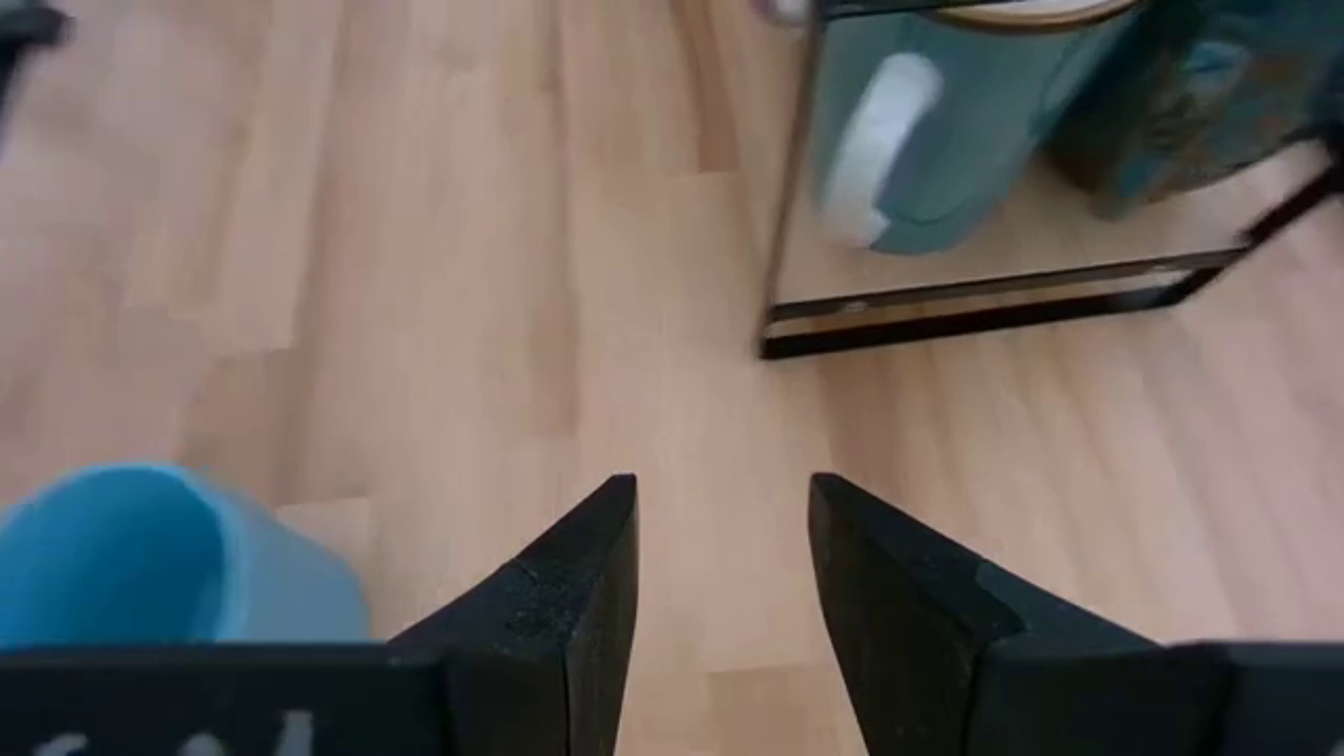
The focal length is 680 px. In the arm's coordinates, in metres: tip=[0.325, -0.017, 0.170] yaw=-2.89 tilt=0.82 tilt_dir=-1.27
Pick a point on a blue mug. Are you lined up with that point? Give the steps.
Blue mug: pixel (145, 557)
Spot straight below the gripper: (719, 630)
Gap right in the picture ~ -0.208 m
Gap up in the picture ~ 0.019 m
Picture right, in the arm's axes = (cos(yaw), sin(yaw)) = (cos(-2.89), sin(-2.89)) = (-0.969, -0.249)
Picture up, in the arm's axes = (-sin(yaw), cos(yaw)) = (0.249, -0.969)
Move = gap right * picture right + gap up * picture up = -0.208 * (-0.969, -0.249) + 0.019 * (0.249, -0.969) = (0.206, 0.033) m
Target = tip + move = (0.325, -0.017) + (0.206, 0.033) = (0.531, 0.016) m
Distance to move = sqrt(0.206**2 + 0.033**2) = 0.209 m
Lined up (within 0.02 m)? 0.209 >= 0.02, so no
